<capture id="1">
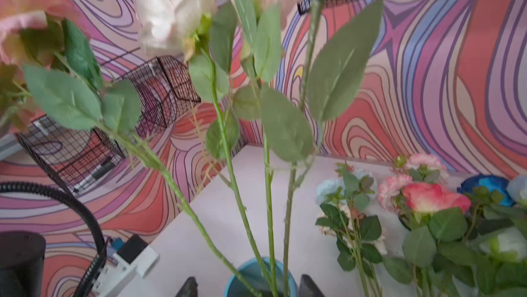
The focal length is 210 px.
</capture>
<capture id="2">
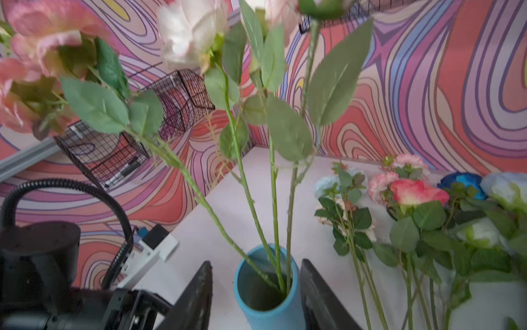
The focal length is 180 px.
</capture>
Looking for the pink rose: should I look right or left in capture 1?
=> right
